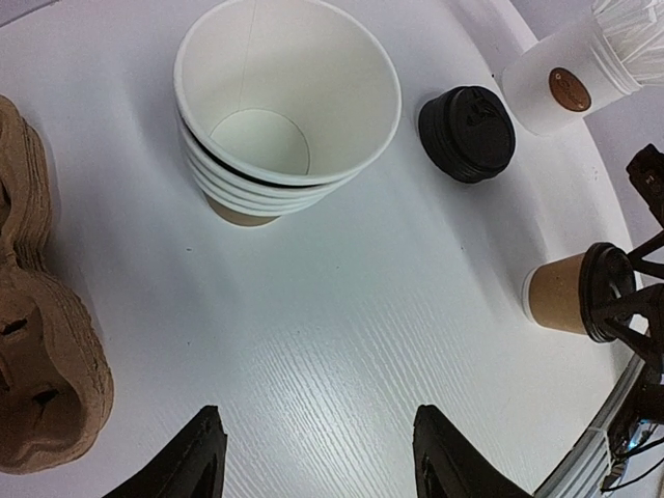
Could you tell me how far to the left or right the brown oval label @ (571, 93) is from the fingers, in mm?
That's 264 mm to the right.
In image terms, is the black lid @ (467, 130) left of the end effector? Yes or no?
No.
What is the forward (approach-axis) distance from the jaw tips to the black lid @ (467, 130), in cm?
Still 23.4 cm.
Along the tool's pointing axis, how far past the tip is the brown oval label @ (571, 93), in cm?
That'd be 26.6 cm.
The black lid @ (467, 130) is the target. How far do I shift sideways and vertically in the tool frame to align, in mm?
Shift 126 mm to the right and 57 mm up.
